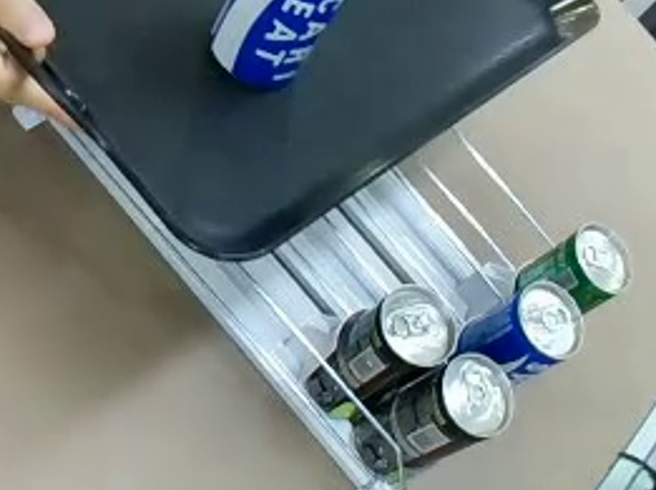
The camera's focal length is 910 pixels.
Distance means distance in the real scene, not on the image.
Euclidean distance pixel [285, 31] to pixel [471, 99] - 150mm
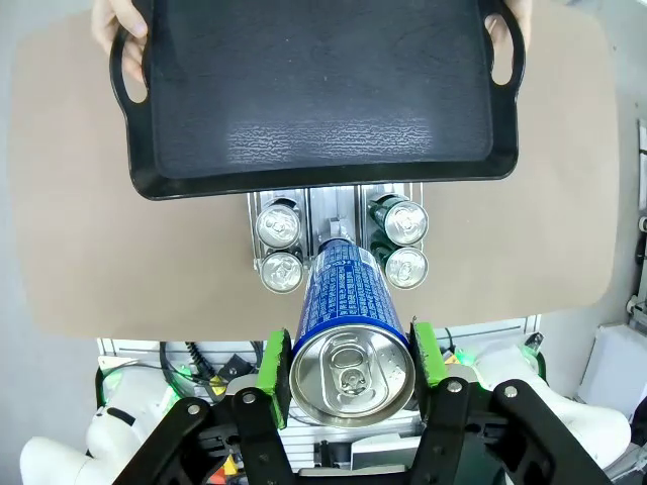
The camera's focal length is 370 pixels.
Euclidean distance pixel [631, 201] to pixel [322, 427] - 1993mm
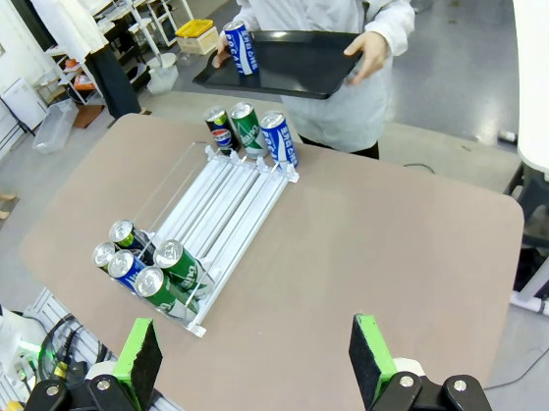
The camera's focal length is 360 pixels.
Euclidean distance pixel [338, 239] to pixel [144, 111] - 2672mm
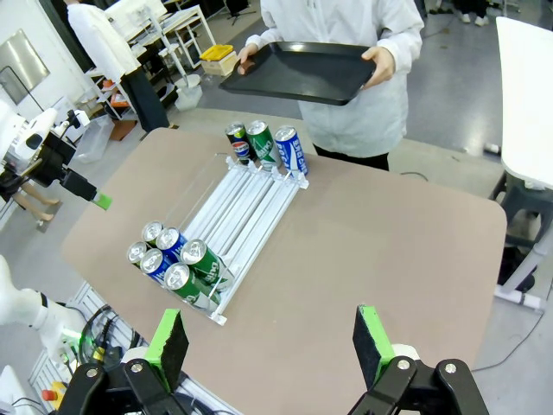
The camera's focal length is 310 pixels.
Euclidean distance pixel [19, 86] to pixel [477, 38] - 5523mm
